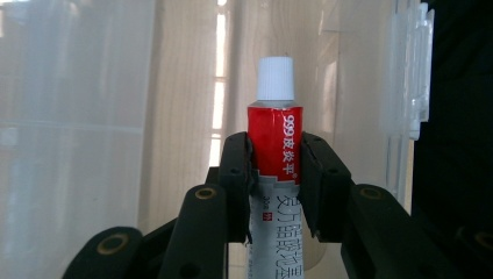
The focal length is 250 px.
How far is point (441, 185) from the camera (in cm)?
23.3
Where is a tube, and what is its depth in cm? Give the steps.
Pixel: (274, 113)
Opposite edges: (254, 167), (299, 167)
Apparent size = 299 - 254 = 45 px
True size ≈ 1.7 cm
Depth = focal length · true size / apparent size = 250 · 1.7 / 45 = 9.4 cm
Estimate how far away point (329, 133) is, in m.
0.218
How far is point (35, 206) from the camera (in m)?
0.234
